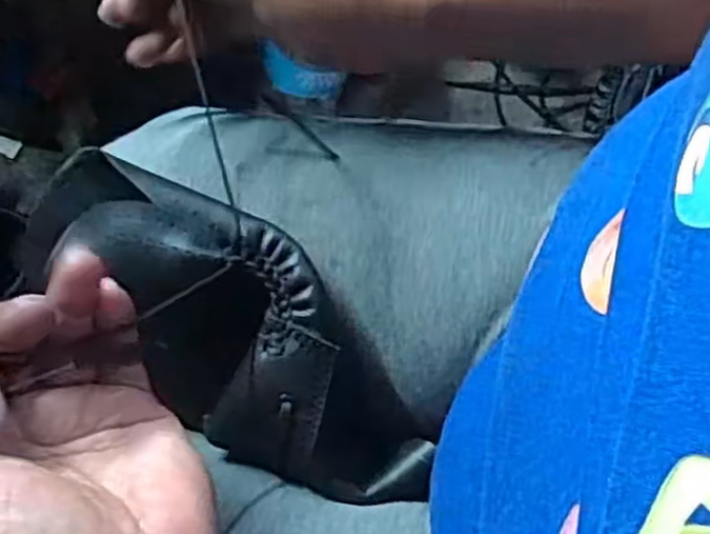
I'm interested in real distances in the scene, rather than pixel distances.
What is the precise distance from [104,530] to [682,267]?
6.70 inches

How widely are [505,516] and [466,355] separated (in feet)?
0.39

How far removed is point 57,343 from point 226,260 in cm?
7.6

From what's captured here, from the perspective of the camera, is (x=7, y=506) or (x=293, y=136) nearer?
(x=7, y=506)

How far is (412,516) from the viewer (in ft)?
1.11

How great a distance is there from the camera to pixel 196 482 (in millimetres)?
259

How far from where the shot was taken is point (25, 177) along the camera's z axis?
0.82m

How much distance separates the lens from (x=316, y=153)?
1.184ft

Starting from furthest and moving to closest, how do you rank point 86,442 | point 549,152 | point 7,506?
point 549,152 > point 86,442 > point 7,506

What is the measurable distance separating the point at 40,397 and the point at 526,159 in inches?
8.71

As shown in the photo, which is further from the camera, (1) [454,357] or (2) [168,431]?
(1) [454,357]

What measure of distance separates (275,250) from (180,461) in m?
0.10

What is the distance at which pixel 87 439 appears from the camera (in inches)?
10.66

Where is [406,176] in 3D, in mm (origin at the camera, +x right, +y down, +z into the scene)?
(22, -39, 353)

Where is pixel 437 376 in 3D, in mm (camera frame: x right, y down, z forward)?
(35, 47, 350)

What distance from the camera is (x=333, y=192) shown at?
13.79 inches

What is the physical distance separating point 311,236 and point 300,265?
0.02 metres

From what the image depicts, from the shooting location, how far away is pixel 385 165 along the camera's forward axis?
0.36 m

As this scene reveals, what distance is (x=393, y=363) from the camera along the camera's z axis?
1.146 ft

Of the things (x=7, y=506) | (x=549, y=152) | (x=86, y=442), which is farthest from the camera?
(x=549, y=152)

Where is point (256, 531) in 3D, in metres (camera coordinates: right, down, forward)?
(-0.039, 0.103, 0.318)

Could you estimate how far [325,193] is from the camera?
0.35 m

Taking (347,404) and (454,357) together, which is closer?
(454,357)
